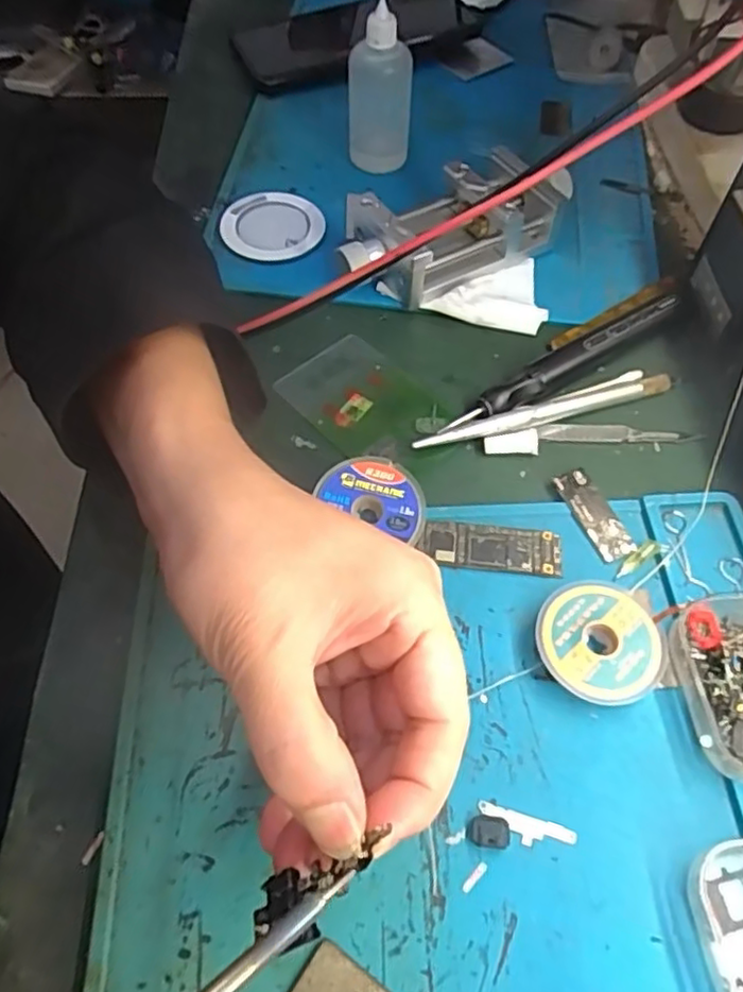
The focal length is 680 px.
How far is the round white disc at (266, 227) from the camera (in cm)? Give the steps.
Edge pixels: (218, 227), (326, 227)
Real size ≈ 6.0 cm
Size in the image = 326 - 218 = 108 px
Distance from the camera = focal length · real size / size in the image = 680 · 6.0 / 108 = 37.8 cm
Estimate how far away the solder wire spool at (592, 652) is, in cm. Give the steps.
Edge pixels: (535, 645), (662, 645)
Real size ≈ 4.7 cm
Size in the image = 662 - 535 = 127 px
Distance from the camera = focal length · real size / size in the image = 680 · 4.7 / 127 = 25.2 cm
